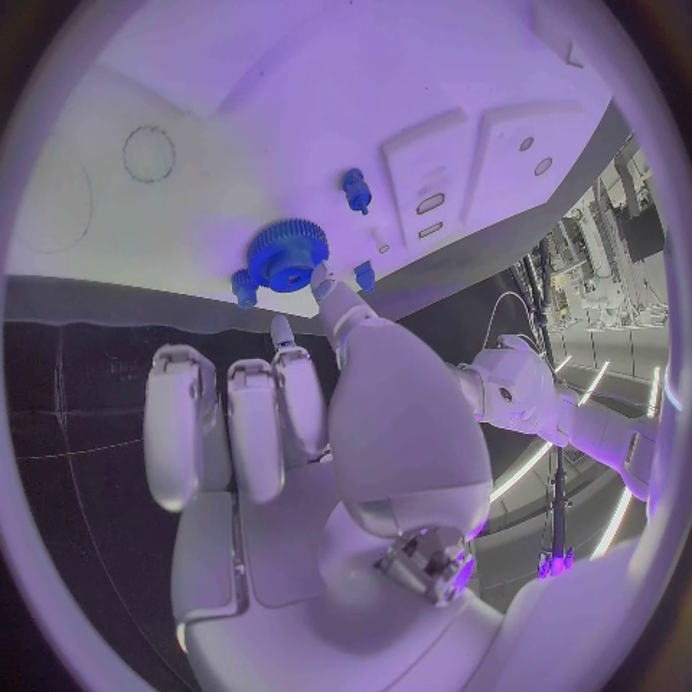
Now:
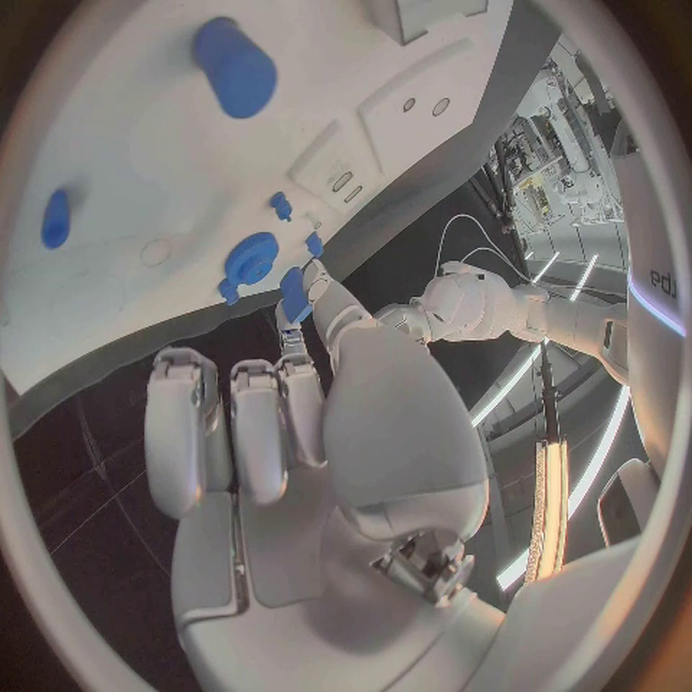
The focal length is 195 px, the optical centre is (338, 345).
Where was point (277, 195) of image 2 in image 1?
[354, 173]
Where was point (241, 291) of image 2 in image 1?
[261, 298]
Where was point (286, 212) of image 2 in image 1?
[362, 199]
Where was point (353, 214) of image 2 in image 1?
[413, 259]
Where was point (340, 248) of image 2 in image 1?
[381, 297]
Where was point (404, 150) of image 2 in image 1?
[493, 201]
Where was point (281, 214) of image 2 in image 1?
[355, 200]
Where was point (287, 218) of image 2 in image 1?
[363, 209]
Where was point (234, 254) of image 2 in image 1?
[266, 235]
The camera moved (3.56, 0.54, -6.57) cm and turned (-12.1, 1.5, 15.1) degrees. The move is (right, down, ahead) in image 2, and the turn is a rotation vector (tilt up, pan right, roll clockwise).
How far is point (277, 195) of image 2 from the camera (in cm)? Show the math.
Match in image 1: (354, 173)
Lens distortion: too large to triangulate
Depth ≈ 14.0 cm
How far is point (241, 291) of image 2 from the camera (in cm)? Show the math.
Match in image 1: (261, 298)
Lens distortion: too large to triangulate
Depth ≈ 26.1 cm
